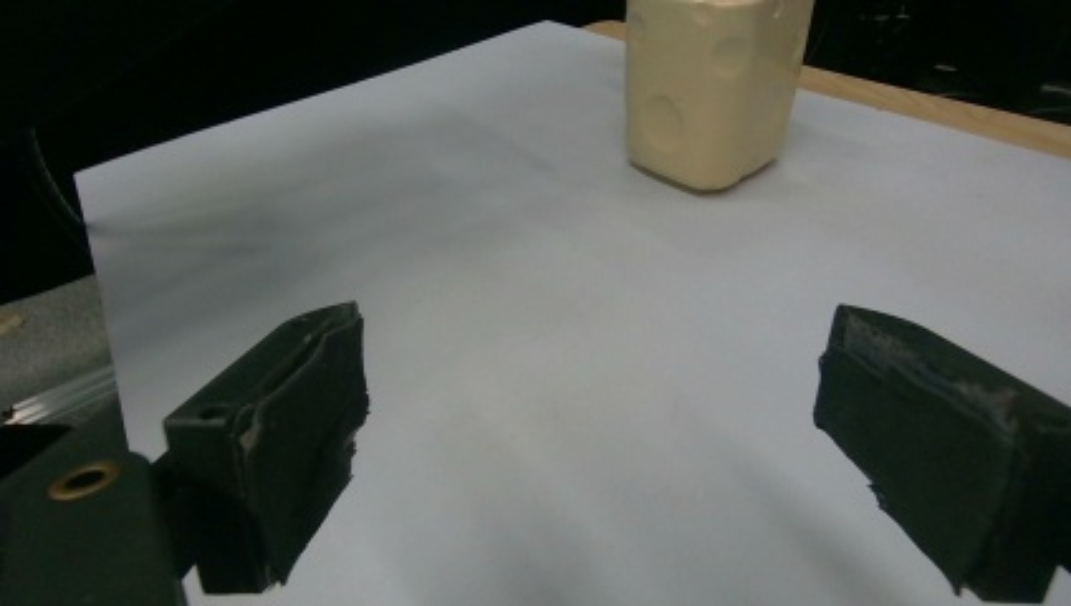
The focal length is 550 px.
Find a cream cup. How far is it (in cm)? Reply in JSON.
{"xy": [713, 87], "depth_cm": 28.6}
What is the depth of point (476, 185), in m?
0.373
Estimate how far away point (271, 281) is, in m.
0.314
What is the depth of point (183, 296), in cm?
31.1
